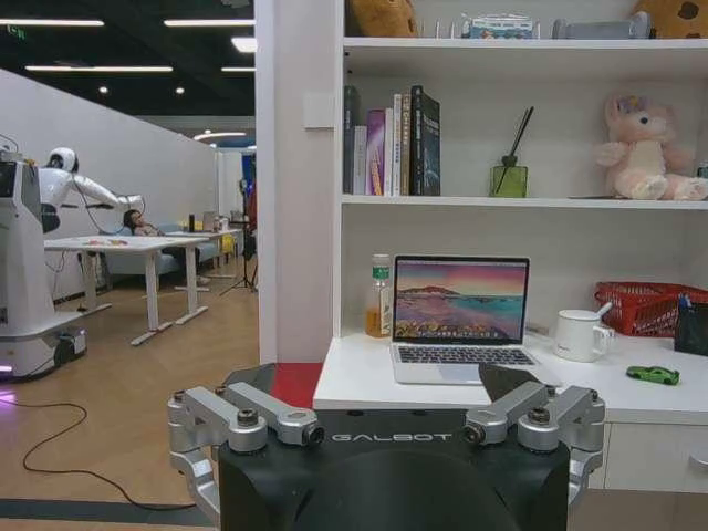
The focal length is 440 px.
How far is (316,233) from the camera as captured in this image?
1.229m

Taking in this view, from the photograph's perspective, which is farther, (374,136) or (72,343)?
(72,343)

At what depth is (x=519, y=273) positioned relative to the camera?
0.929 m

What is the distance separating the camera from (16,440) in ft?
6.256

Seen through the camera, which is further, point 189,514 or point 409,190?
point 189,514

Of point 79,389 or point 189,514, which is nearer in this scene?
point 189,514

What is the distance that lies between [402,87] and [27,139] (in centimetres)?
416.6

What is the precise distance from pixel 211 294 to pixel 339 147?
166.60 inches

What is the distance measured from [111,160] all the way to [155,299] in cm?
268.6

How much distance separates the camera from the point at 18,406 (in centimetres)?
221.5

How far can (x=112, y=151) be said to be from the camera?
5.016m

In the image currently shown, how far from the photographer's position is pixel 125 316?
388.1 cm

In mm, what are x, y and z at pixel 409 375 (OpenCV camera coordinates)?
(95, 187, 786)

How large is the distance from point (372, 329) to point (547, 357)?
0.387m

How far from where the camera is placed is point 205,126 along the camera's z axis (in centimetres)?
596.7

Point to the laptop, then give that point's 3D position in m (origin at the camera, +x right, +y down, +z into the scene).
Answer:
[459,320], at (0.223, 0.105, 0.949)

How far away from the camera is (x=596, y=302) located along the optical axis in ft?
3.991

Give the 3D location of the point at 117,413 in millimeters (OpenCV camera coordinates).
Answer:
(-1194, 702, 2152)
